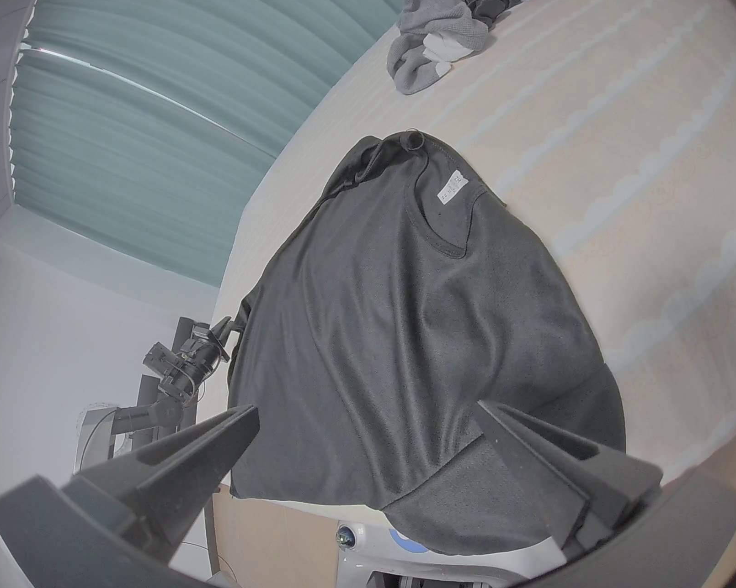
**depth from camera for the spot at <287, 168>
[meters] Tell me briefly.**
The spot at <287, 168> lies at roughly 0.780 meters from the camera.

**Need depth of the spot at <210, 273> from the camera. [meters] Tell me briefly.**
The camera is separated from the spot at <210, 273> by 2.209 meters.

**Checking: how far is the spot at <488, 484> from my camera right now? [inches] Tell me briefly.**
Measured from the camera, the spot at <488, 484> is 4.2 inches away.

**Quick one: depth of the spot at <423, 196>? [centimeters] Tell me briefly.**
Relative to the camera, the spot at <423, 196> sits at a depth of 22.5 centimeters.

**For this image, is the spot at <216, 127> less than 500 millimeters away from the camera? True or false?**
False

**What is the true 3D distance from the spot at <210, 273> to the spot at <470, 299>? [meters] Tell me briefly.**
As the crow flies, the spot at <210, 273> to the spot at <470, 299> is 2.699 meters.

